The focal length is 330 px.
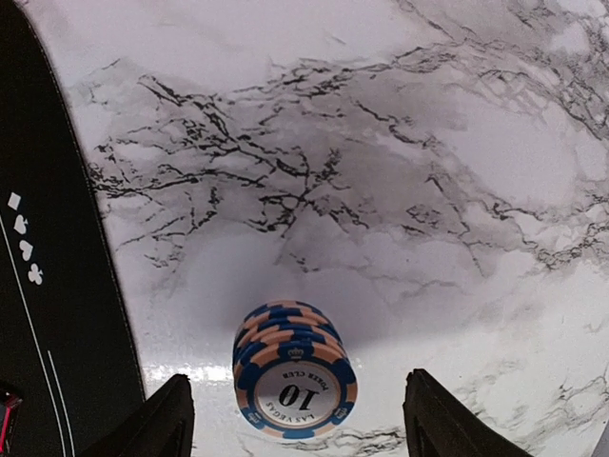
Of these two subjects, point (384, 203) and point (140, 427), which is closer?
point (140, 427)

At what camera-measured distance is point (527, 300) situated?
0.12 meters

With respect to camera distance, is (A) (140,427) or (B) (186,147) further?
(B) (186,147)

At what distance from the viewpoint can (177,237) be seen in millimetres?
111

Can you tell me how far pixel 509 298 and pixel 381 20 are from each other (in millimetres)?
128

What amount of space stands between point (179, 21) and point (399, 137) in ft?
0.31

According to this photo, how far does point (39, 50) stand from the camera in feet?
0.31

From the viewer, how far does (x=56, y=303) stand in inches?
4.28

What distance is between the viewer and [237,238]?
113 millimetres

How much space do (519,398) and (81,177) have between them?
230 millimetres

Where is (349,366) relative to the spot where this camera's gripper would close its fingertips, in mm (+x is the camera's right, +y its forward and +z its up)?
(16, 2, 8)

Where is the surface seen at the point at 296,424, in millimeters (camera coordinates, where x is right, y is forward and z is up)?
(0, 98, -67)

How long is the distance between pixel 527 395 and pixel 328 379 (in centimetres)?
12.9

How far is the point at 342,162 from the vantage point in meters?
0.11

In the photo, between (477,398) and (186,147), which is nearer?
(186,147)

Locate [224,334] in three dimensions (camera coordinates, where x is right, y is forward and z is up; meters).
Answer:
(-0.027, 0.117, -0.041)

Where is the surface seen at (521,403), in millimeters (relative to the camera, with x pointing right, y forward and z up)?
(123, 132, -97)

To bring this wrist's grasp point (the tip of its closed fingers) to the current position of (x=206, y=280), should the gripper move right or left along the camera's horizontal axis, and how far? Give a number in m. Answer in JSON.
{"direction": "left", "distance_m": 0.033}

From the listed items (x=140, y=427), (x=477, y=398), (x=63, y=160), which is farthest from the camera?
(x=477, y=398)

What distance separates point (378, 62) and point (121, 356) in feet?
0.50

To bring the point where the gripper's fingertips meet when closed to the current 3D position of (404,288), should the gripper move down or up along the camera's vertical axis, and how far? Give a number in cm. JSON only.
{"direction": "up", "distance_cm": 2.8}

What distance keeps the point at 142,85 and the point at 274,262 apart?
0.08 meters

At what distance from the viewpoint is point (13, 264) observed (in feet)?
0.35

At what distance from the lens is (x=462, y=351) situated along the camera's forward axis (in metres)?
0.12

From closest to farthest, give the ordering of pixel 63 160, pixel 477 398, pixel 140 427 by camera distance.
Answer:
1. pixel 140 427
2. pixel 63 160
3. pixel 477 398

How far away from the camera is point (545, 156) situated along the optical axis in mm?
116

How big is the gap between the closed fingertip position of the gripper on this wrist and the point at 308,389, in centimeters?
0.4
